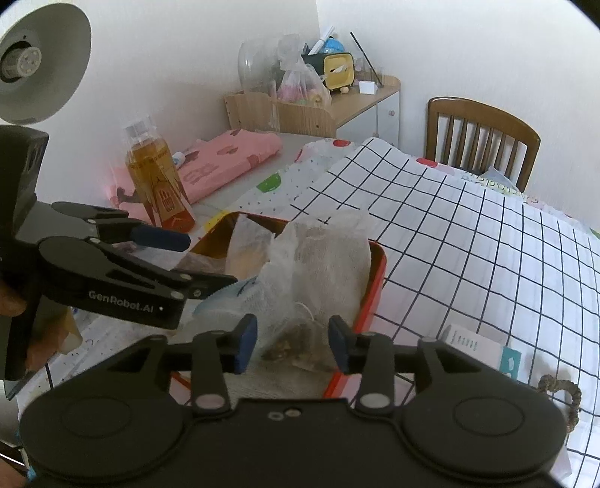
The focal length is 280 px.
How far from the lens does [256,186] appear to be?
18.44 inches

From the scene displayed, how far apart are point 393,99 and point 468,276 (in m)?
0.87

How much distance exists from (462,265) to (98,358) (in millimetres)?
448

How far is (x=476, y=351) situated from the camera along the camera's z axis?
0.20 metres

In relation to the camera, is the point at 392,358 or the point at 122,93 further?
the point at 122,93

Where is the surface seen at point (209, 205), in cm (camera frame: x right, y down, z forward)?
(-14.2, -8.4, 44.8)

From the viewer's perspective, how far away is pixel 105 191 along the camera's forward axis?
1.719ft

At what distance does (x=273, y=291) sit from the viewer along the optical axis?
19.1 centimetres

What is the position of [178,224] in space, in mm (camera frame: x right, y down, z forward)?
(-170, -47, 386)

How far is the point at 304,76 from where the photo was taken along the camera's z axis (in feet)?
2.05

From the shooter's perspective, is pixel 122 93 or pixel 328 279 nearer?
pixel 328 279

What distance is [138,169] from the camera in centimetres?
31.2

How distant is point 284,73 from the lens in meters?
0.62

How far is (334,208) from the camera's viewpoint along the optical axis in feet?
1.28

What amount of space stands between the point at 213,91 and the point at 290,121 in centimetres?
26.4

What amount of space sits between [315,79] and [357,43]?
40.0 centimetres

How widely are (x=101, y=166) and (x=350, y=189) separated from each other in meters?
0.54

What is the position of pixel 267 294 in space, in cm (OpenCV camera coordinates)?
(-1.8, 2.6, 18.8)

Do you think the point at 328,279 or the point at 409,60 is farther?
the point at 409,60

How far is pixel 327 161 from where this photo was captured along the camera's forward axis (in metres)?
0.50

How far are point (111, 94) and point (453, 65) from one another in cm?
108.9

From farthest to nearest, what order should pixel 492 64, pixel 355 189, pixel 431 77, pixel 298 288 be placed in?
pixel 431 77
pixel 492 64
pixel 355 189
pixel 298 288

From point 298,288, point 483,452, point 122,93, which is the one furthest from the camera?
point 122,93
